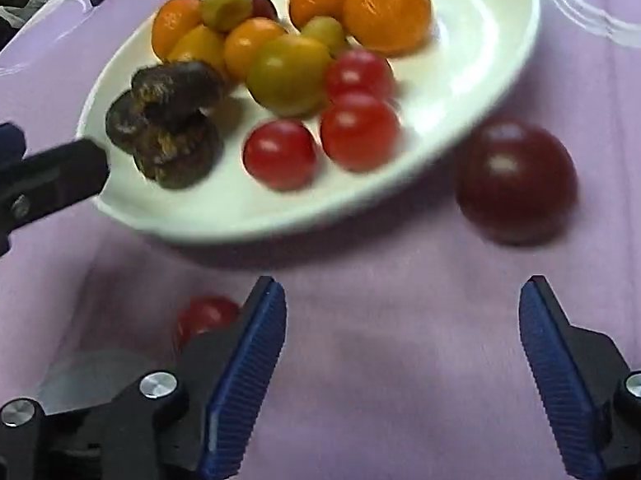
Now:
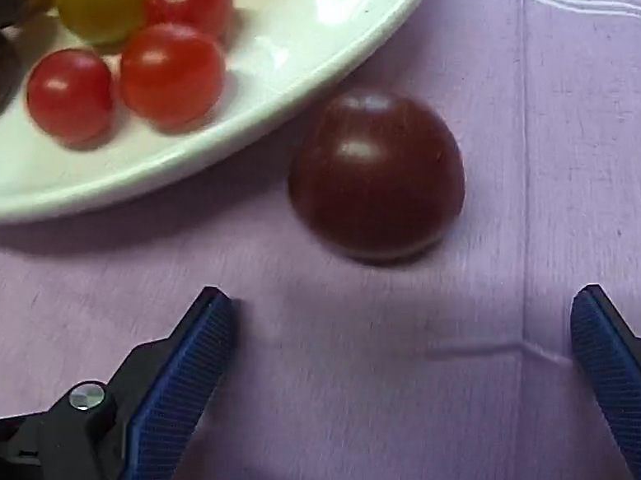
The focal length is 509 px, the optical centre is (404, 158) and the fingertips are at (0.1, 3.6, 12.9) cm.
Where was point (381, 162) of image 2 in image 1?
[521, 173]
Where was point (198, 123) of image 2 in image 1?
[383, 163]
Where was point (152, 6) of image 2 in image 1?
[332, 83]
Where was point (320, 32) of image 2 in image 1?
[460, 89]
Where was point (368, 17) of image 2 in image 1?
[494, 73]
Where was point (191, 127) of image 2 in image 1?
[378, 166]
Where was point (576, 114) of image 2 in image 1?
out of view
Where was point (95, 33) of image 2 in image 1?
[285, 107]
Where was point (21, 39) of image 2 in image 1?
[215, 116]
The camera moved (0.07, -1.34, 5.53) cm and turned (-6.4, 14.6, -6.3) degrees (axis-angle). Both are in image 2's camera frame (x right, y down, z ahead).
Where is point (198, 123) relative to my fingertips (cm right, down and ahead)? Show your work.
In image 1: (383, 163)
Lens distortion: too large to triangulate
Depth by eye ≈ 14.0 cm
Right of the camera ≈ -6.0 cm
Down from the camera ≈ -1.0 cm
From the fingertips = (right, down, depth) − fingertips = (-6.0, -1.0, 14.0) − (0.1, 3.6, 12.9) = (-6.1, -4.6, 1.1) cm
If I closed now, would that point be between the fingertips? no
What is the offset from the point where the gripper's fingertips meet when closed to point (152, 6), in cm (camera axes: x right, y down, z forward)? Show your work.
In image 1: (332, 83)
Lens distortion: too large to triangulate
Depth by eye ≈ 14.1 cm
Right of the camera ≈ -7.9 cm
Down from the camera ≈ -4.8 cm
From the fingertips = (right, down, depth) − fingertips = (-7.9, -4.8, 14.1) − (0.1, 3.6, 12.9) = (-8.0, -8.4, 1.2) cm
If I closed now, would that point be between the fingertips? no
